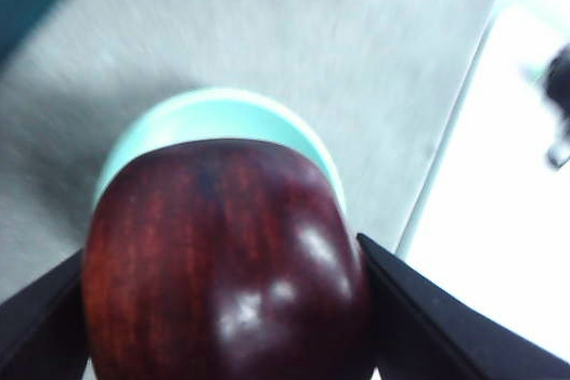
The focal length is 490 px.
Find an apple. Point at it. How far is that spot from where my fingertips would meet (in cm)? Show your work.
Where the fingertips would meet: pixel (235, 250), depth ≈ 12.3 cm
Apple: pixel (224, 277), depth ≈ 8.6 cm
Forward = object depth - fingertip depth = 8.6 - 12.3 = -3.7 cm
Right of the fingertips ≈ -0.2 cm
Down from the fingertips ≈ -0.4 cm
Total distance = sqrt(forward^2 + right^2 + down^2) = sqrt((-3.7)^2 + (-0.2)^2 + (-0.4)^2) = 3.7 cm
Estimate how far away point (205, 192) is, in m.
0.095
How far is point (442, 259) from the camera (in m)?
0.329
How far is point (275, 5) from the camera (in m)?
0.332
